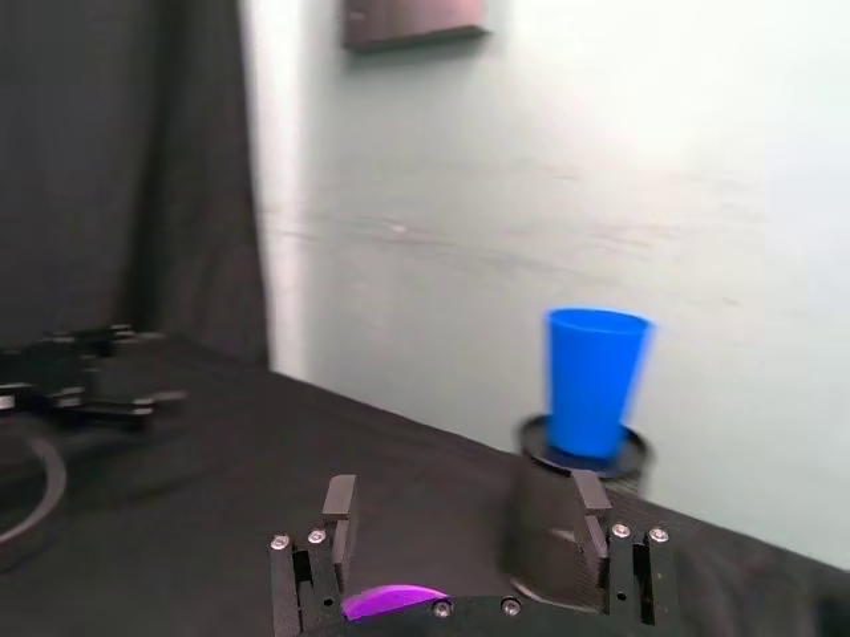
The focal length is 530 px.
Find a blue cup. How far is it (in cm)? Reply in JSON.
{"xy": [594, 344], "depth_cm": 29.3}
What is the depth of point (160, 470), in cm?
45.1
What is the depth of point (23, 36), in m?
0.68
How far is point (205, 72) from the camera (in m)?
0.86
